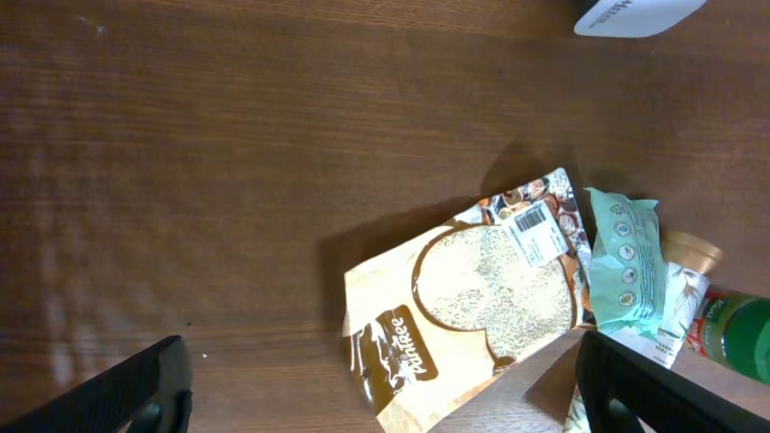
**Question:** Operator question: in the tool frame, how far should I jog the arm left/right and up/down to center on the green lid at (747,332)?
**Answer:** 28.2 cm right, 14.1 cm down.

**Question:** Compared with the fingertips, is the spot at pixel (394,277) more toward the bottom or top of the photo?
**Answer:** Top.

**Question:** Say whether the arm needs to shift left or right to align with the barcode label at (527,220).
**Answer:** Right.

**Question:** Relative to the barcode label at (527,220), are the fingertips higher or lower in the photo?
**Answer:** Lower.

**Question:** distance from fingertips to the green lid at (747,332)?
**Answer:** Approx. 35.4 cm.

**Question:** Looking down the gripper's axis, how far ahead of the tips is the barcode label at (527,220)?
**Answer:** Approx. 22.7 cm.

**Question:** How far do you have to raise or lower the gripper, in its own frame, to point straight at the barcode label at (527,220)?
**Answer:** 7.7 cm down.

